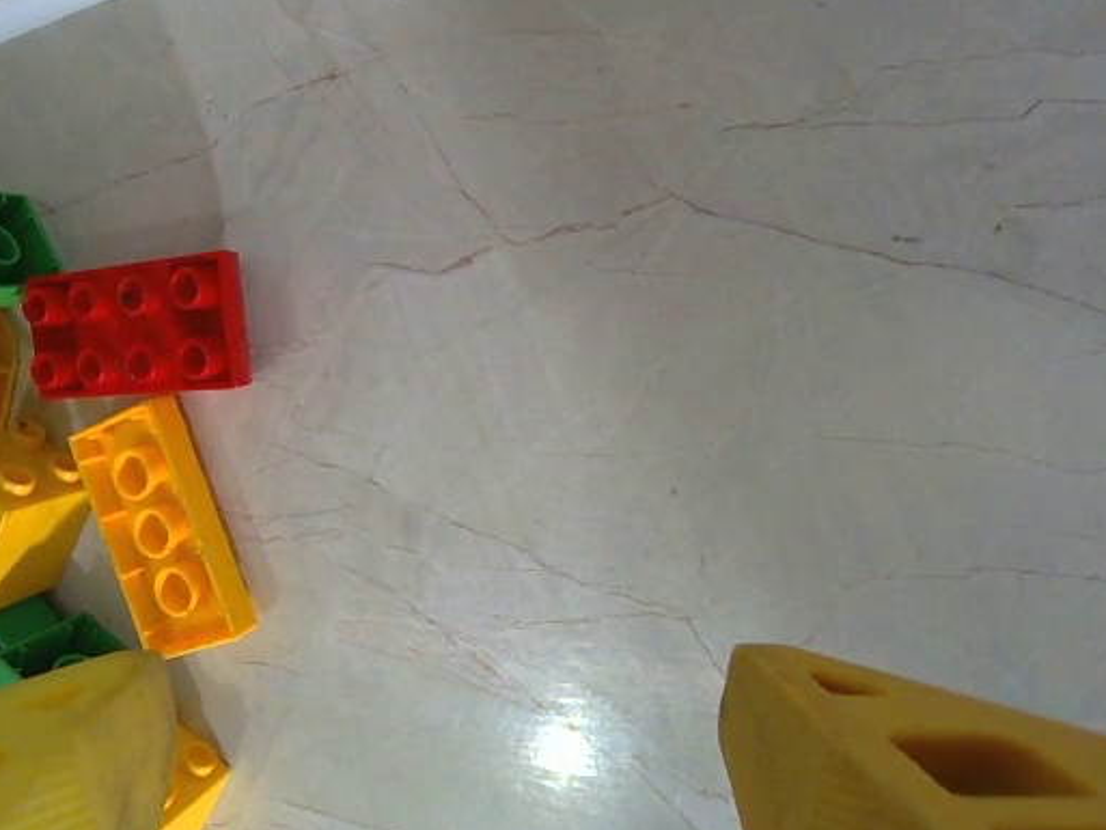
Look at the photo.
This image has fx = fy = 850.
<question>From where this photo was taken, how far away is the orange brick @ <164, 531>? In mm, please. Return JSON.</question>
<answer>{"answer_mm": 223}</answer>
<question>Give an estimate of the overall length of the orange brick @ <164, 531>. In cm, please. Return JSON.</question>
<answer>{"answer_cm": 6.5}</answer>
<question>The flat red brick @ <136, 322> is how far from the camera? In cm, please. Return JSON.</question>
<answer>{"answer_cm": 20.3}</answer>
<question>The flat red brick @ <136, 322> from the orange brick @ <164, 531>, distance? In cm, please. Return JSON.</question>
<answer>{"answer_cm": 5.8}</answer>
